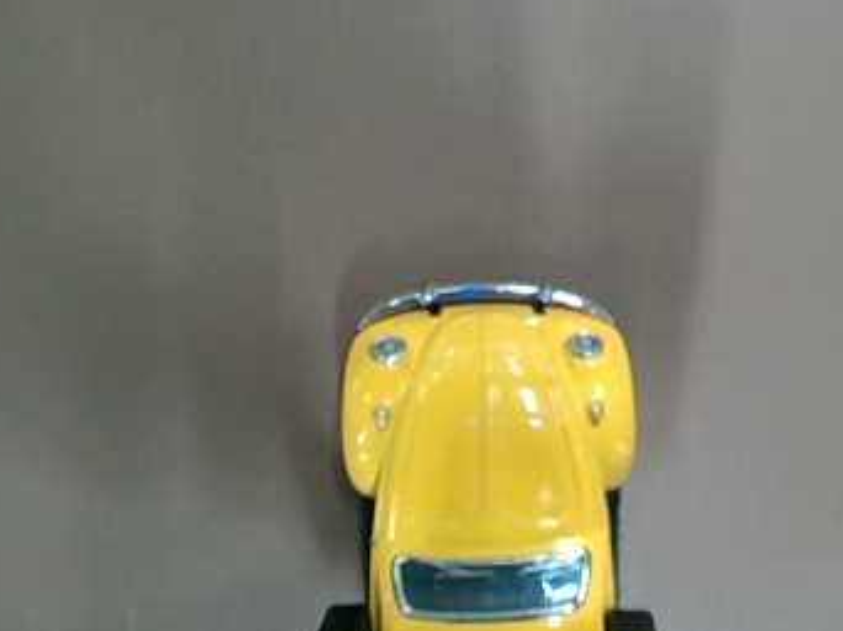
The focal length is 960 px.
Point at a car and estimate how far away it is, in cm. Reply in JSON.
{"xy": [489, 393], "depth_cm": 14.4}
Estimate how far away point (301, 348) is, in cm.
16.2
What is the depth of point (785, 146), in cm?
16.3
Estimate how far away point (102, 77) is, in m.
0.148
